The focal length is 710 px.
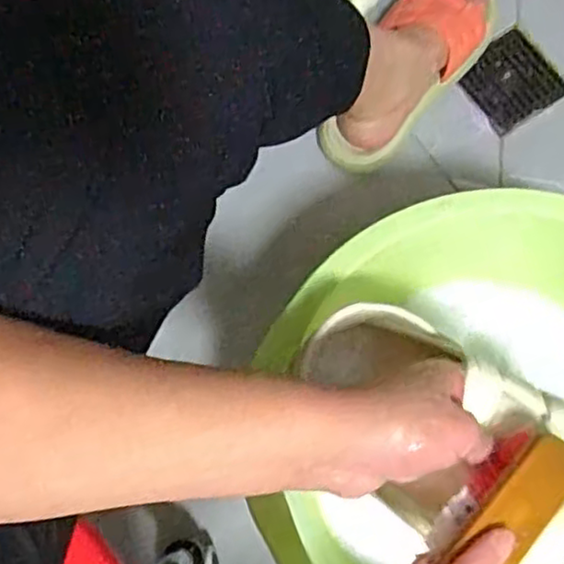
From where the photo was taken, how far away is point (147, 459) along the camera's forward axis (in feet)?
1.022

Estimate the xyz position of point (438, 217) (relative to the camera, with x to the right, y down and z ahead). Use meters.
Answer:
(0.120, -0.049, 0.538)

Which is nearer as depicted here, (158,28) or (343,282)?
(158,28)

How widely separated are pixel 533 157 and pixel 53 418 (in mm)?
609

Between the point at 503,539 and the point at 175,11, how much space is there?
12.04 inches

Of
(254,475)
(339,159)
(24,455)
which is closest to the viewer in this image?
(24,455)

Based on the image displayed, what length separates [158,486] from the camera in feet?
1.050

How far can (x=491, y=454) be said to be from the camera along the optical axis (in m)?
0.378

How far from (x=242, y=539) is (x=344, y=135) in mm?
398

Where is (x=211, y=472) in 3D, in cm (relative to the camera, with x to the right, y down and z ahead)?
(-3.3, 8.8, 32.7)

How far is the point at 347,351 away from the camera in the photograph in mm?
499

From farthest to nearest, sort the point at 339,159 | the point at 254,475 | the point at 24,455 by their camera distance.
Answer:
the point at 339,159, the point at 254,475, the point at 24,455

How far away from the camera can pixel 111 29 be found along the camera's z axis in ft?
1.152

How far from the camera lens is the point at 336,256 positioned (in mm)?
536

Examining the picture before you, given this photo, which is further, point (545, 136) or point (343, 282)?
point (545, 136)

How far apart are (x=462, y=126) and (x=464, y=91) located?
42 millimetres

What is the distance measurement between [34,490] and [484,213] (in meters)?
0.373

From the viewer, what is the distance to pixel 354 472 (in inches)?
13.93

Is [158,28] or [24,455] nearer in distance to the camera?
[24,455]

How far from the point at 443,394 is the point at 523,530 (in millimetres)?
80

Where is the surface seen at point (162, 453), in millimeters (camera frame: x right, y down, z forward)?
(-53, 76, 315)

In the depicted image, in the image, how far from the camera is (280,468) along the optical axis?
1.121 ft

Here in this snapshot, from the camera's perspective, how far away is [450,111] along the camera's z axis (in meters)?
0.753
